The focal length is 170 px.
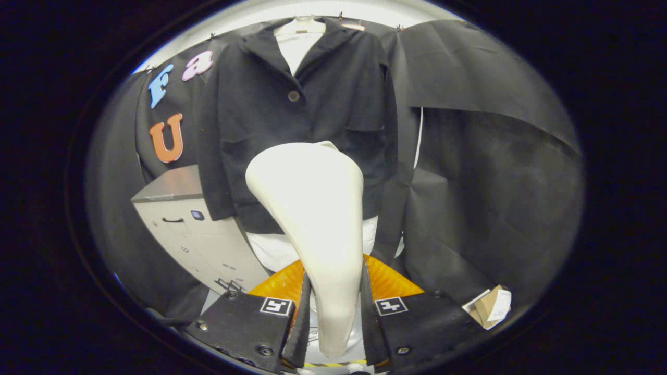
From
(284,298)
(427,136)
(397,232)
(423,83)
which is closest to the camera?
(284,298)

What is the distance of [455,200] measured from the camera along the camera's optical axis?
0.694 m

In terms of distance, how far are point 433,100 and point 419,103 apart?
9.2cm

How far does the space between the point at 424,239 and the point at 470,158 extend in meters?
0.583

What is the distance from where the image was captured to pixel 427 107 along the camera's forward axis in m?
0.595

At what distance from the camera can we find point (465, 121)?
1.620ft

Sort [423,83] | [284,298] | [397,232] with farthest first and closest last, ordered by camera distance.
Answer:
[397,232]
[423,83]
[284,298]

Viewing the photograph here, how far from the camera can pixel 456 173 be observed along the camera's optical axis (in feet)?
2.143

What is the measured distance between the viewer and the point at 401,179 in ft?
2.798

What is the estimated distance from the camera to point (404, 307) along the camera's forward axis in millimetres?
61

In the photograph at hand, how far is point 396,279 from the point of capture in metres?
0.095

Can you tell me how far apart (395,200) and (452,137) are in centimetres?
48.8

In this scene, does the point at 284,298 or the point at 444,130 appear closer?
the point at 284,298

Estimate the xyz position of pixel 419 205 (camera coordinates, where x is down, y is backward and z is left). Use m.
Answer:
(0.073, -0.860, -0.442)

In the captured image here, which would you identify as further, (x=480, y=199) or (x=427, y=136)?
(x=427, y=136)

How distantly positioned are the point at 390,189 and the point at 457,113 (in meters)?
0.558

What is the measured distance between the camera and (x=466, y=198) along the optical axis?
24.80 inches

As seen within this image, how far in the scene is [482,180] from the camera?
53.0cm

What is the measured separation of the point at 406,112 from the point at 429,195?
501 mm

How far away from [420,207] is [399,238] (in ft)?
1.022

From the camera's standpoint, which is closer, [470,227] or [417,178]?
[470,227]

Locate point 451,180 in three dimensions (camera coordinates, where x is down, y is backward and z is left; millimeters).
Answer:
(-77, -699, -547)

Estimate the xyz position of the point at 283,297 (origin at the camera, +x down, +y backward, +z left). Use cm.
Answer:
(6.8, -7.7, 3.2)
